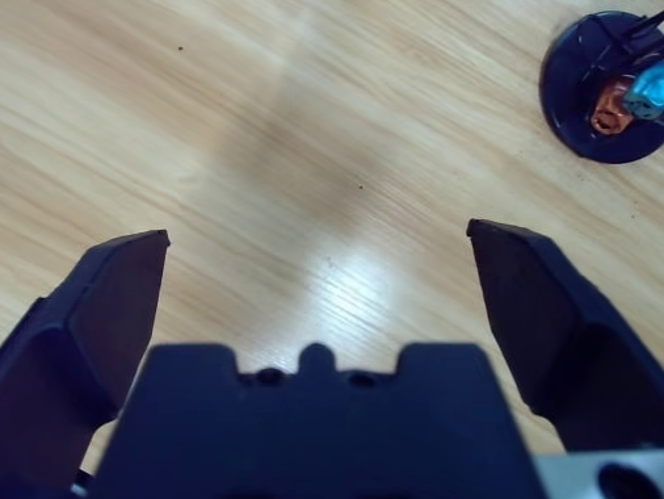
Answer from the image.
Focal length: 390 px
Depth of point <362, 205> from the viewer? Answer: Around 285 millimeters.
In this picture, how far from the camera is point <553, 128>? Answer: Roughly 290 millimeters from the viewpoint.
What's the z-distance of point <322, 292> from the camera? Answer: 285 millimeters, roughly.
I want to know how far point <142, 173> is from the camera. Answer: Approximately 272 millimeters.
